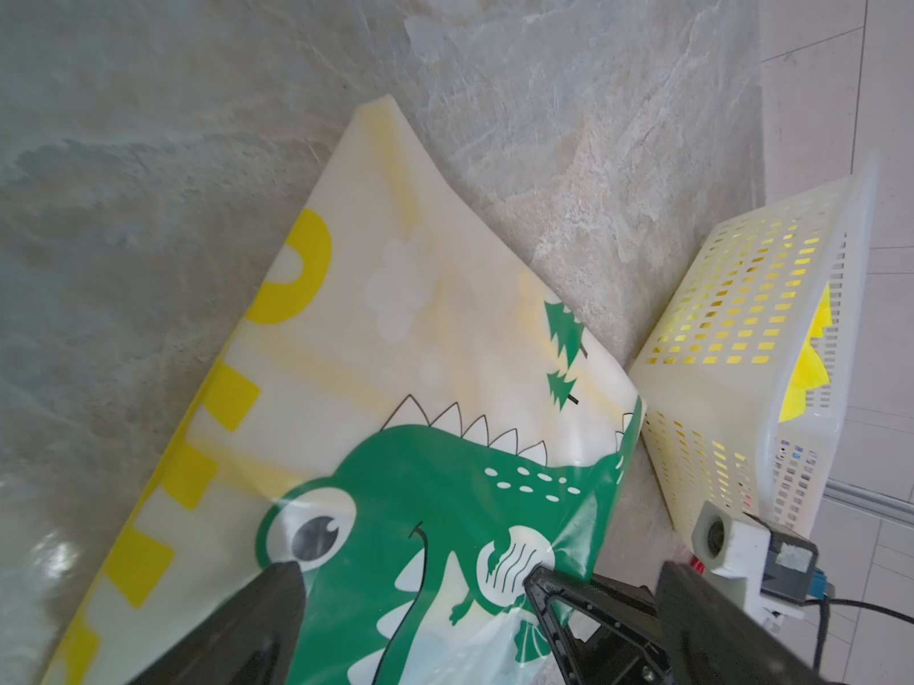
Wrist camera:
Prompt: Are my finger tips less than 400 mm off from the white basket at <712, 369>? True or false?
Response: true

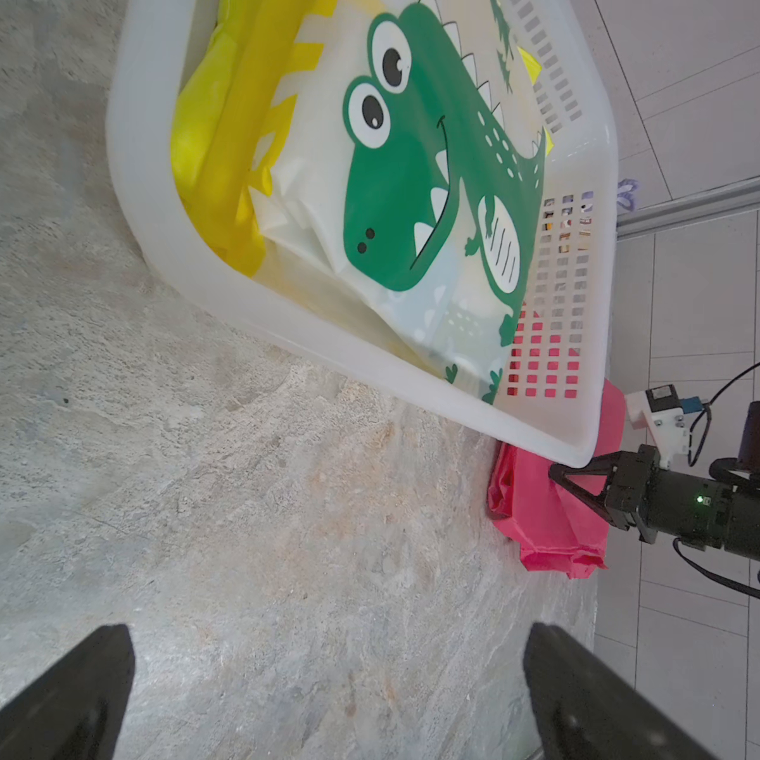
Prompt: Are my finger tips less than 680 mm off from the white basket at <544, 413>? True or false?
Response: true

